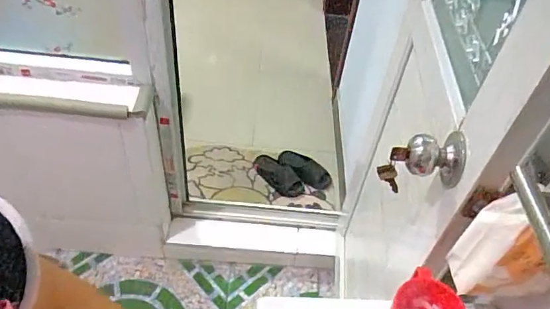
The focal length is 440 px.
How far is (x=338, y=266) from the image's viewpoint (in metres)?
1.403

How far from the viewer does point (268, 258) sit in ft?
4.733

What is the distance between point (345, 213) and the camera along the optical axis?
4.859ft

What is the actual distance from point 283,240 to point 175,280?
1.230 ft

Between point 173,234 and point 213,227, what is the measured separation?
13.2cm

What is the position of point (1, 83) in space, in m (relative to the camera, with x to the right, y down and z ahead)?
(-0.676, -0.174, 1.088)

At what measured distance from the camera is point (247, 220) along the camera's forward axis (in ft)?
4.840

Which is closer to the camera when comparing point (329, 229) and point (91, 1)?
point (91, 1)

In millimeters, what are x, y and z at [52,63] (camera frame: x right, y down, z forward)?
(-550, -224, 1088)

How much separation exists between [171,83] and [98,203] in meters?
0.503

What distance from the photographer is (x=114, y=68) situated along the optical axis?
107.6cm

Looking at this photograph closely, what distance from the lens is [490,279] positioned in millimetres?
480

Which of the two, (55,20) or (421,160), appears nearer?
(421,160)

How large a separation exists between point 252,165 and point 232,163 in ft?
0.267

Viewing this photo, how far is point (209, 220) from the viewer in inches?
57.33

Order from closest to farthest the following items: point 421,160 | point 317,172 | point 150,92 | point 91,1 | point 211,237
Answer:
1. point 421,160
2. point 91,1
3. point 150,92
4. point 211,237
5. point 317,172

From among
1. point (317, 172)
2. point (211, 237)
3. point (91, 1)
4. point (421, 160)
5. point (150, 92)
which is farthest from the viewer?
point (317, 172)

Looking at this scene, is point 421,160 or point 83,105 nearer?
point 421,160

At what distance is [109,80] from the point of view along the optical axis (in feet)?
3.564

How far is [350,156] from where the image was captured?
146.8cm

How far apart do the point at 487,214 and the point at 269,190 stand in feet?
4.381

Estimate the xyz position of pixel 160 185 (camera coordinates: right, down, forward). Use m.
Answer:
(-0.356, 0.097, 1.362)

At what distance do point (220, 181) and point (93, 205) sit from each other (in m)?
0.546
